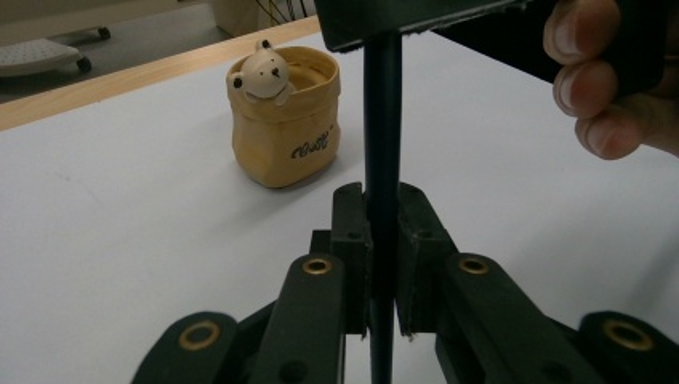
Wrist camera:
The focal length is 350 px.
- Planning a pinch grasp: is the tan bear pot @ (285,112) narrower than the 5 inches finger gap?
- yes
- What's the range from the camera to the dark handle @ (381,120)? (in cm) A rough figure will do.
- 7 centimeters
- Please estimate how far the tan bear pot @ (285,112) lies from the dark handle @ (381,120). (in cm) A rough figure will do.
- 16 centimeters
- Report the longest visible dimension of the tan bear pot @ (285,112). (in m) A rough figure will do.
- 0.10 meters
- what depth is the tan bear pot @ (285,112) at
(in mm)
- 219 millimeters
